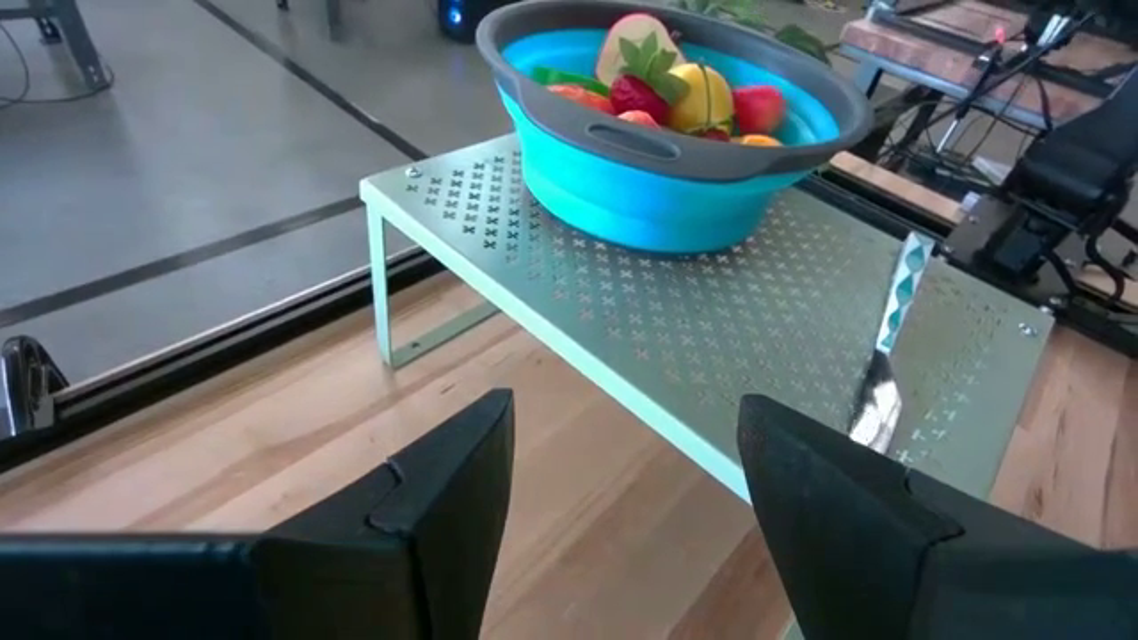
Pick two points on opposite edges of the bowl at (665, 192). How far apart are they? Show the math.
Actual size ≈ 13.7 cm
Edge pixels: (497, 86), (810, 170)
Size in pixels = √((810 - 497)² + (170 - 86)²) = 324 px
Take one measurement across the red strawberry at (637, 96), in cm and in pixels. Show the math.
Actual size ≈ 2.9 cm
Edge pixels: (611, 91), (666, 103)
Size in pixels = √((666 - 611)² + (103 - 91)²) = 56 px
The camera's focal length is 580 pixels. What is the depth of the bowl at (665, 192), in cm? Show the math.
Distance from the camera = focal length · actual size / size in pixels = 580 · 13.7 / 324 = 24.5 cm
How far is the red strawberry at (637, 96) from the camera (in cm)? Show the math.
Distance from the camera = focal length · actual size / size in pixels = 580 · 2.9 / 56 = 30.0 cm
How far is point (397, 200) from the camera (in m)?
0.30
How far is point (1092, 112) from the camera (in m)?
0.53
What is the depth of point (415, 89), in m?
2.86
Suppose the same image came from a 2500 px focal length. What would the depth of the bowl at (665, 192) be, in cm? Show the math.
Distance from the camera = focal length · actual size / size in pixels = 2500 · 13.7 / 324 = 105.7 cm
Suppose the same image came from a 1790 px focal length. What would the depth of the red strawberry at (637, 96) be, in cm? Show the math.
Distance from the camera = focal length · actual size / size in pixels = 1790 · 2.9 / 56 = 92.7 cm
